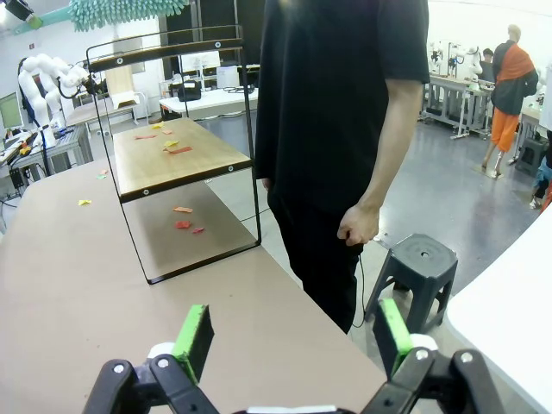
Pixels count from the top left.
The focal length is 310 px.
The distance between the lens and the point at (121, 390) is 0.08 m.
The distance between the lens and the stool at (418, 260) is 1.11 m.
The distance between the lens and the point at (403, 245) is 1.18 m.
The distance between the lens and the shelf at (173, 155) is 0.51 m.
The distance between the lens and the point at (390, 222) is 2.07 m.
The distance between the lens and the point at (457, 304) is 0.39 m.
